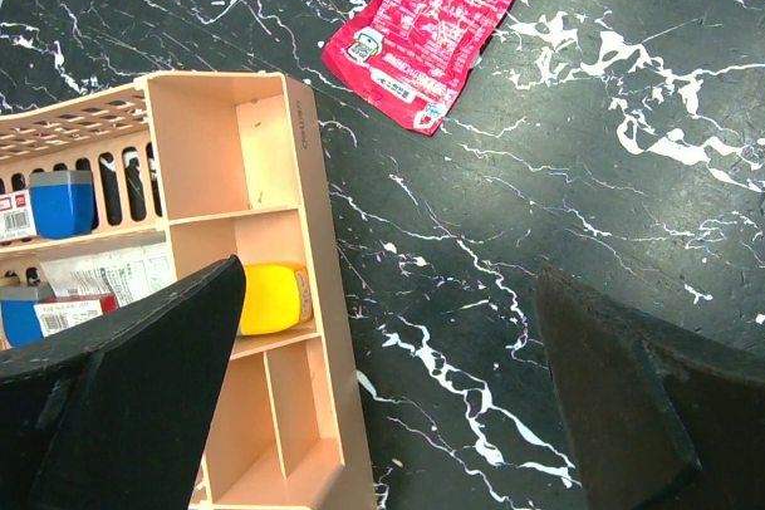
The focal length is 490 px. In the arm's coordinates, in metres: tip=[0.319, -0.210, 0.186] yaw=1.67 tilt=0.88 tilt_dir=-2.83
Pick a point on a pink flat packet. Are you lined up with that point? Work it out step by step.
Pink flat packet: pixel (417, 34)
Spot straight below the gripper: (456, 237)
Gap right in the image ~ -0.023 m
Gap up in the image ~ 0.128 m
Image right, in the arm's axes = (cos(yaw), sin(yaw)) = (cos(1.67), sin(1.67)) = (-0.099, 0.995)
Image up, in the arm's axes = (-sin(yaw), cos(yaw)) = (-0.995, -0.099)
Move = gap right * image right + gap up * image up = -0.023 * (-0.099, 0.995) + 0.128 * (-0.995, -0.099) = (-0.125, -0.036) m
New position = tip + move = (0.319, -0.210) + (-0.125, -0.036) = (0.194, -0.246) m
Length of the move = sqrt((-0.125)**2 + (-0.036)**2) = 0.130 m
Lined up (within 0.02 m)? 0.130 >= 0.02, so no
